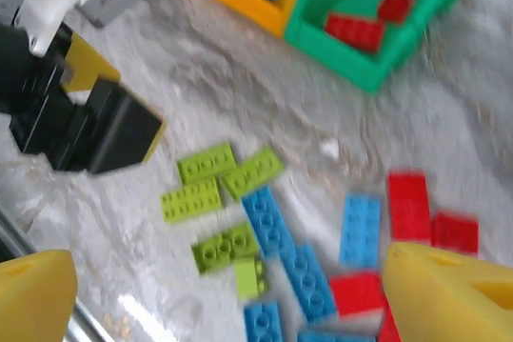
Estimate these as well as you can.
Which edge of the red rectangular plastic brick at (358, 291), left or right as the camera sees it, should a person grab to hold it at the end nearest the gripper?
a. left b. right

a

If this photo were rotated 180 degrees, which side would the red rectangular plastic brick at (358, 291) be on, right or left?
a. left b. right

a

